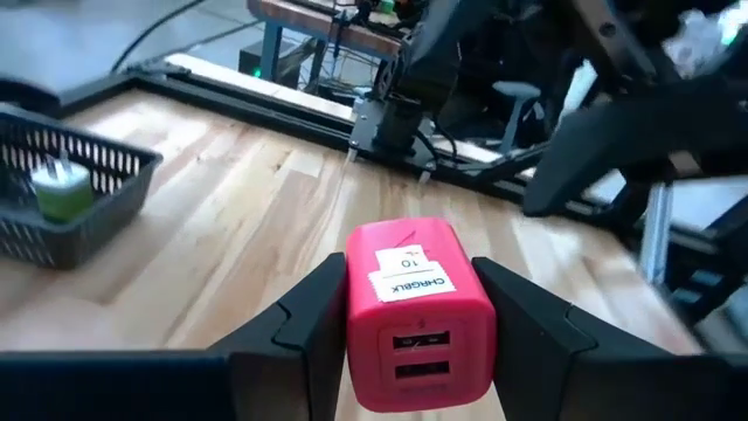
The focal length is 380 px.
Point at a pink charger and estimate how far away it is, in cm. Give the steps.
Pixel: (422, 315)
Opposite edges: (348, 317), (494, 311)
Size in the image = √((494 − 348)² + (317 − 311)²) = 146 px
Actual size ≈ 3.1 cm
Distance from the camera = focal length × actual size / size in the image = 380 × 3.1 / 146 = 8.1 cm
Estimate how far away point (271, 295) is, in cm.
29.7
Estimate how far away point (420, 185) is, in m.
0.519
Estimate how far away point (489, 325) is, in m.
0.080
